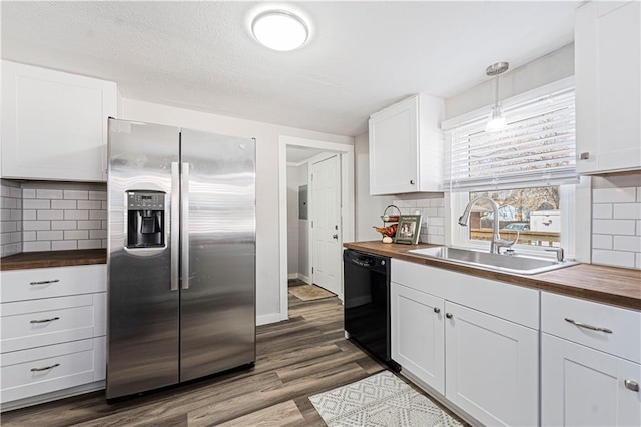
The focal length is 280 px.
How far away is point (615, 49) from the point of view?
131 centimetres

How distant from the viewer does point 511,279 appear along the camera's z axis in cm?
137

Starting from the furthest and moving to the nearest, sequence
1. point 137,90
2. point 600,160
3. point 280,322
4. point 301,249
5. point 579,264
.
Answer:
1. point 301,249
2. point 280,322
3. point 137,90
4. point 579,264
5. point 600,160

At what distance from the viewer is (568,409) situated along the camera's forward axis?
1180mm

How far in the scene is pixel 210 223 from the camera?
204cm

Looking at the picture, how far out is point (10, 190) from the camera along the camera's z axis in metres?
2.05

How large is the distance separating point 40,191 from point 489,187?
352cm

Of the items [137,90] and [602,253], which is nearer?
[602,253]

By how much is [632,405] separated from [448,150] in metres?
1.91

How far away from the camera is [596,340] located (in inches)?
43.6

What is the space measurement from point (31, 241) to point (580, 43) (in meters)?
3.82

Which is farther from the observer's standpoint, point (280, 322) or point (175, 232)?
point (280, 322)

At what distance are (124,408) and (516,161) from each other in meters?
3.10

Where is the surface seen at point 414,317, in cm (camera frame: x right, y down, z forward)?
(65, 72, 196)

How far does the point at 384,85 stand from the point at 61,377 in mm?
3053

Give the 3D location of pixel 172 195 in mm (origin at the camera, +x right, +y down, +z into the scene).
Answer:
(-1007, -120, 1916)

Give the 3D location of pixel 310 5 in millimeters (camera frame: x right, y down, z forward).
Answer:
(-47, -1019, 1378)

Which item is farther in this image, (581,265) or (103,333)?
(103,333)

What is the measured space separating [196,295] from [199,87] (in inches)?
64.1

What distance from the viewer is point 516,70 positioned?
2.01m

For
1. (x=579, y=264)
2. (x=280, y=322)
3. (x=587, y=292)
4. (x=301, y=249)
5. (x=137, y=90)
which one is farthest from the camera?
(x=301, y=249)

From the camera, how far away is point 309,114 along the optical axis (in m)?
2.87

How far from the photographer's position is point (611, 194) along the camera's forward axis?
154 centimetres
